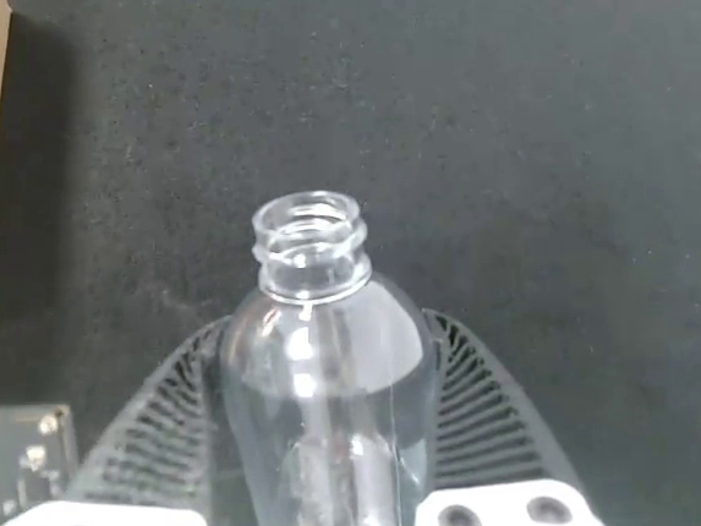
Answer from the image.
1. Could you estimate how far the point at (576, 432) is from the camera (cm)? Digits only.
22.2
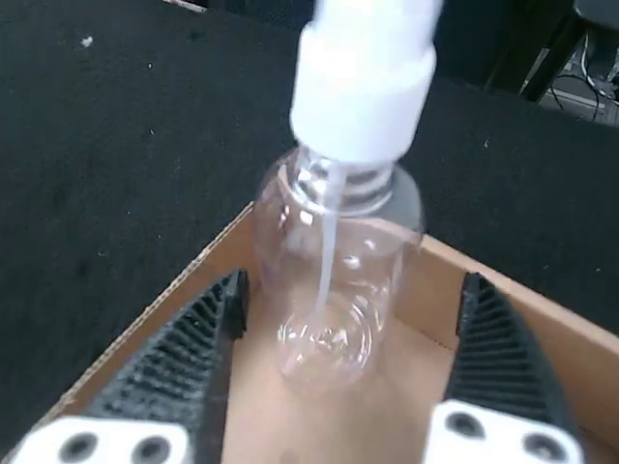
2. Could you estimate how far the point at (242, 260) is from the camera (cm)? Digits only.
16.4
